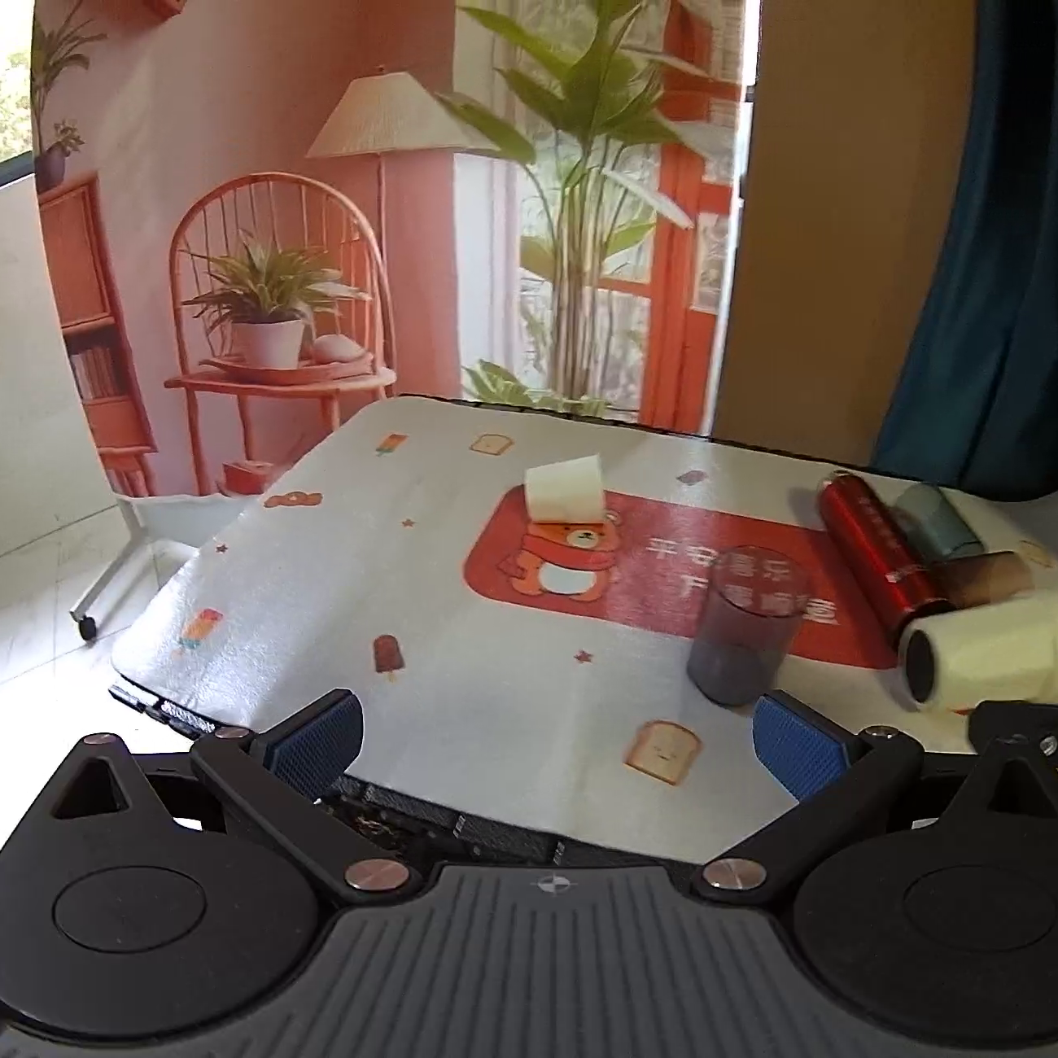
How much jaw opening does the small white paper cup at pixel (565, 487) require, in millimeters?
Roughly 69 millimeters
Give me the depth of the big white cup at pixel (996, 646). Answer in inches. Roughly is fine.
Roughly 14 inches
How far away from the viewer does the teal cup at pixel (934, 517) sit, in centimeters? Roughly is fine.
Roughly 51 centimeters
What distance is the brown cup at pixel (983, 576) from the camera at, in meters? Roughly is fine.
Roughly 0.43 meters
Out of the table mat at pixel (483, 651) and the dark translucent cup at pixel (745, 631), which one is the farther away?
The table mat
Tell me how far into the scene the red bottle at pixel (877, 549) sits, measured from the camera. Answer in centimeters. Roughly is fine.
Roughly 46 centimeters
